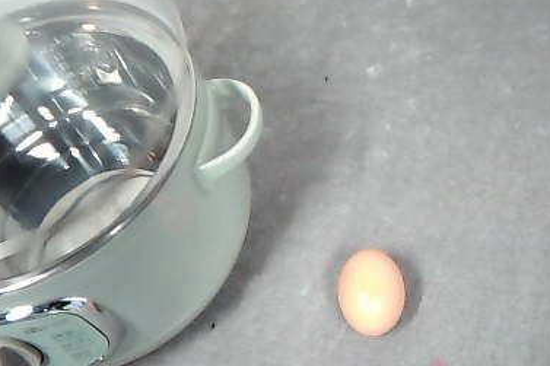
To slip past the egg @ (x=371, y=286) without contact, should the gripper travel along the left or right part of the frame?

Left

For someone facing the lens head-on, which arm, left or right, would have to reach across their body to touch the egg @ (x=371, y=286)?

Right

